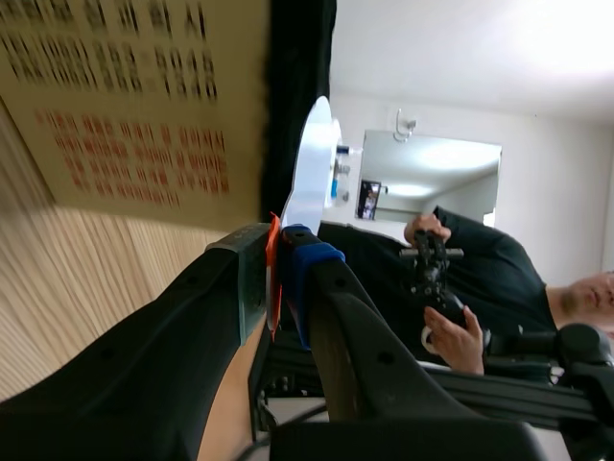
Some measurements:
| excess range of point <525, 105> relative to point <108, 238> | 1.9 m |
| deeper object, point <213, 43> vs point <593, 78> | Point <593, 78> |
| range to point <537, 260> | 2.3 m |
